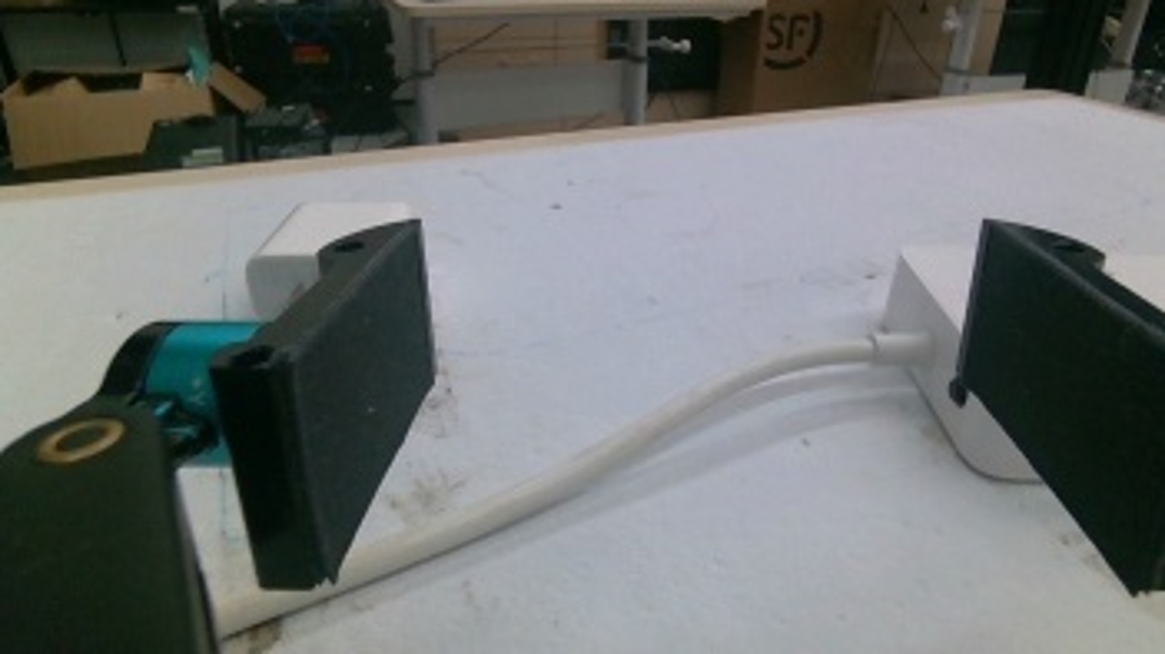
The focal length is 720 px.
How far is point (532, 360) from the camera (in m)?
0.235
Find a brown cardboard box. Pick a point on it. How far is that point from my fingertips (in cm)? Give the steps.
Where the fingertips would meet: pixel (695, 303), depth ≈ 11.4 cm
Brown cardboard box: pixel (798, 48), depth ≈ 265.0 cm
Ahead = object depth − fingertip depth = 265.0 − 11.4 = 253.6 cm
Right of the fingertips ≈ 59.3 cm
Down from the fingertips ≈ -77.2 cm
Straight-line distance = √(ahead² + right² + down²) = √(253.6² + 59.3² + (-77.2)²) = 271.6 cm
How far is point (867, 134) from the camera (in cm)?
49.9
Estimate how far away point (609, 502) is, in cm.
18.0
